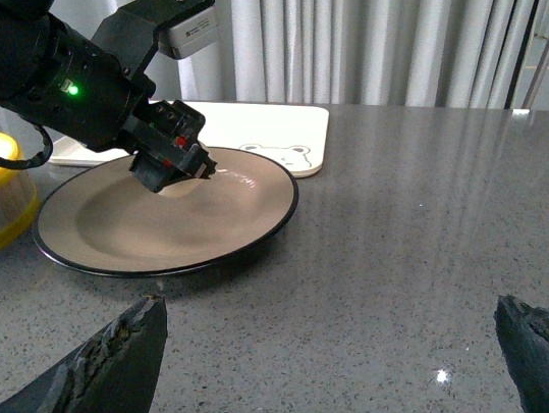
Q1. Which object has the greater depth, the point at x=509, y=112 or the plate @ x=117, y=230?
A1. the point at x=509, y=112

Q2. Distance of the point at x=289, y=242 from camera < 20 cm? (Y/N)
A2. N

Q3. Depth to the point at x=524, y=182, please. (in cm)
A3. roughly 48.8 cm

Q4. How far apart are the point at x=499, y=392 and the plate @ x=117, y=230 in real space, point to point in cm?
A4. roughly 31.9 cm

